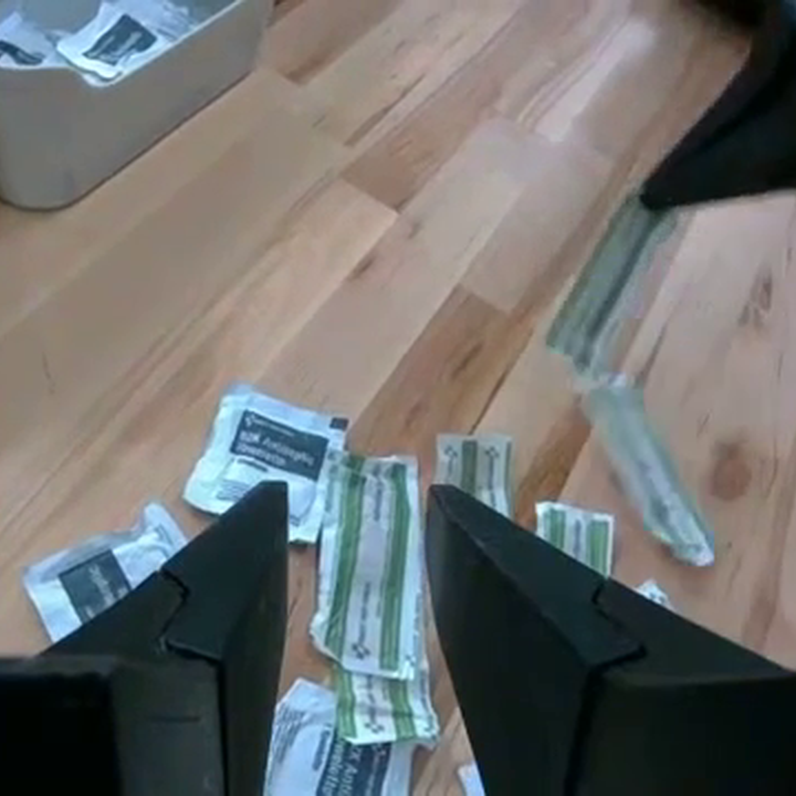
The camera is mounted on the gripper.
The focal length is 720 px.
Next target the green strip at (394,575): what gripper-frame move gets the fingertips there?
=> Right: 2.7 cm / down: 9.5 cm / forward: 13.2 cm
